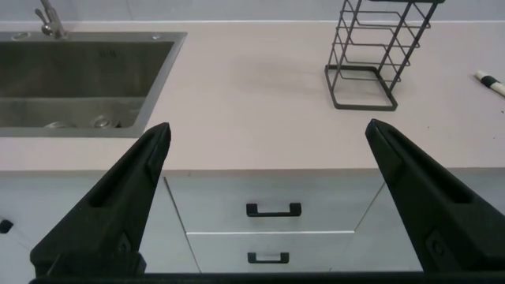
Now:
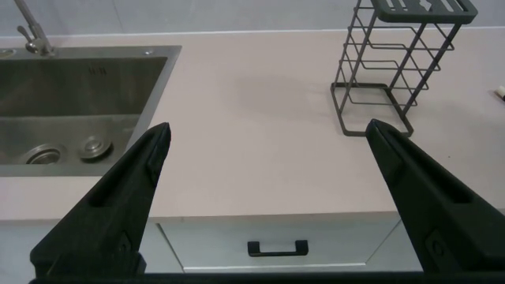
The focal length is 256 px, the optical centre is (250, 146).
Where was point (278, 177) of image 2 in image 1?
[275, 139]
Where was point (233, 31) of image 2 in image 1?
[235, 20]
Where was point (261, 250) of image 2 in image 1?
[259, 211]
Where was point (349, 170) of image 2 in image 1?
[339, 135]
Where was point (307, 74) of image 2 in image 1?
[303, 58]
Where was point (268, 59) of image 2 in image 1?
[268, 45]
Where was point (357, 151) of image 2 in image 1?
[347, 122]
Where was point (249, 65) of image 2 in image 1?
[250, 49]
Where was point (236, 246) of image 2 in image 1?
[235, 206]
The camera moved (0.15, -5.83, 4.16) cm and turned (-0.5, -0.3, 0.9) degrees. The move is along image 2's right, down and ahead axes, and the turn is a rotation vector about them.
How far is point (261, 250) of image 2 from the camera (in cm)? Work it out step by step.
Match in image 1: (259, 211)
Lens distortion: small
Corrected for the turn = (259, 211) rotated by (0.5, 0.3, -0.9) degrees = (261, 208)
Shift in y = 208 − 250 = -42 px
Pixels from centre = 208 − 146 = 62 px
Depth = (focal length × move down − pixels from centre × move ahead) ÷ shift = (256 × (-5.83) − 62 × 4.16) ÷ (-42) = (-1492.48 − 257.92) ÷ (-42) = -1750.4 ÷ (-42) = 41.7 cm
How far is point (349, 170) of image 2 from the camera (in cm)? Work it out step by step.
Match in image 1: (339, 135)
Lens distortion: small
Corrected for the turn = (339, 135) rotated by (0.5, 0.3, -0.9) degrees = (340, 131)
Shift in y = 131 − 170 = -39 px
Pixels from centre = 131 − 146 = -15 px
Depth = (focal length × move down − pixels from centre × move ahead) ÷ shift = (256 × (-5.83) − (-15) × 4.16) ÷ (-39) = (-1492.48 − (-62.4)) ÷ (-39) = -1430.08 ÷ (-39) = 36.7 cm
